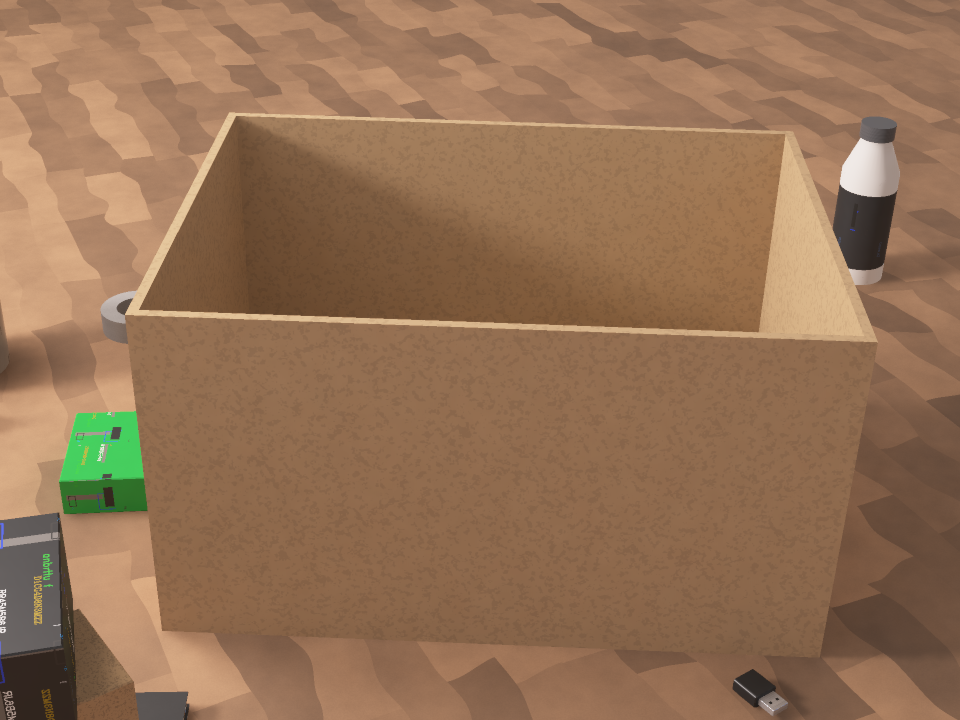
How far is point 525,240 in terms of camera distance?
3.500ft

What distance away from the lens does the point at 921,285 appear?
1.303 m

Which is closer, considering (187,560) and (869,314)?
(187,560)

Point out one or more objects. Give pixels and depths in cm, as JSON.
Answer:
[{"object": "plug", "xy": [759, 692], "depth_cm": 83.6}]

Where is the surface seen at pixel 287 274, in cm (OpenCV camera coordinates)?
(-14.5, -6.4, 108.8)

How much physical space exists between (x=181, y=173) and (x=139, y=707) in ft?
2.567

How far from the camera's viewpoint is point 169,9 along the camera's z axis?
196.0 cm

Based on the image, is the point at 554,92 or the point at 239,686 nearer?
the point at 239,686

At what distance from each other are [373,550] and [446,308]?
295 millimetres

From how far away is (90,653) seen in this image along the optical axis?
27.94 inches

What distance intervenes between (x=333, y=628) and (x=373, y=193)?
333 mm

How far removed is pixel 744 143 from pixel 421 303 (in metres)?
0.266

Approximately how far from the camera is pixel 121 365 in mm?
1154

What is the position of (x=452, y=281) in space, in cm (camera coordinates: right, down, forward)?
(-2.1, -5.9, 108.6)

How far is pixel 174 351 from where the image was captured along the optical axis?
30.83 inches

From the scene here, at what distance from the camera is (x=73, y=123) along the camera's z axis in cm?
159.6

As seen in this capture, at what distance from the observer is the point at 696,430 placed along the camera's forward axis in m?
0.797

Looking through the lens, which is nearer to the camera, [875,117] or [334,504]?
[334,504]
